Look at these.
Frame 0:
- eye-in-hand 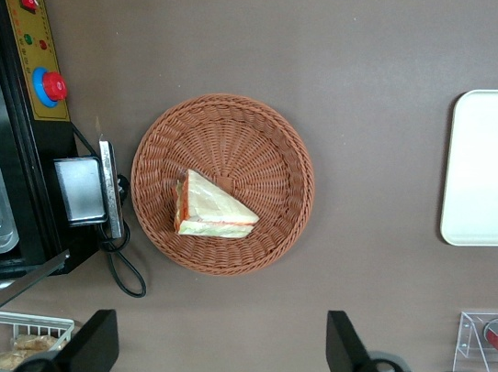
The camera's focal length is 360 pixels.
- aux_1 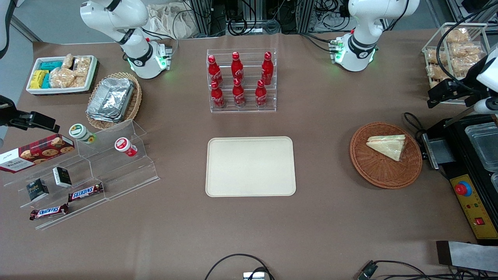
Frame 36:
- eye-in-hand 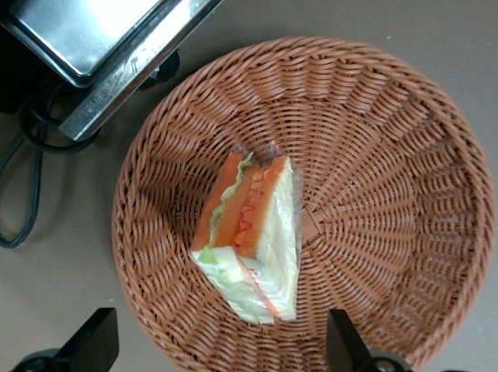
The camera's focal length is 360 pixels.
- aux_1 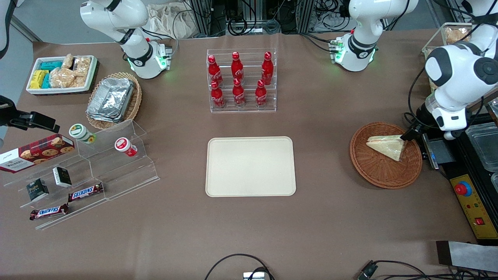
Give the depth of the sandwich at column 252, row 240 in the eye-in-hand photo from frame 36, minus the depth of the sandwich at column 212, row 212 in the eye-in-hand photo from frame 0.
-32.8 centimetres
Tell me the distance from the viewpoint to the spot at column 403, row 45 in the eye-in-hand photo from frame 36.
31.1 centimetres
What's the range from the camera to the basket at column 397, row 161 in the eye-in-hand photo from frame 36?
30.6 centimetres
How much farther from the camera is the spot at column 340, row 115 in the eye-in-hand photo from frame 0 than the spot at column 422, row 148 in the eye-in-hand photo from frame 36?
30.9 centimetres
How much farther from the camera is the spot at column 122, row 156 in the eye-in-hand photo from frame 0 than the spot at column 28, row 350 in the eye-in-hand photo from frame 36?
28.4 centimetres
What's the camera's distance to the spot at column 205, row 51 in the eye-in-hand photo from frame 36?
30.8 centimetres
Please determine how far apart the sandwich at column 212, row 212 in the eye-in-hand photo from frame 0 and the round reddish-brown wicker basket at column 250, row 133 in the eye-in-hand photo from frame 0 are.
14.9 centimetres
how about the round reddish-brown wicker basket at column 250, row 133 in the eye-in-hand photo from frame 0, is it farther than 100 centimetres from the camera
No
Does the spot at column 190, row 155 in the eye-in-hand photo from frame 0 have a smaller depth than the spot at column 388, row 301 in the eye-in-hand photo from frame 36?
No
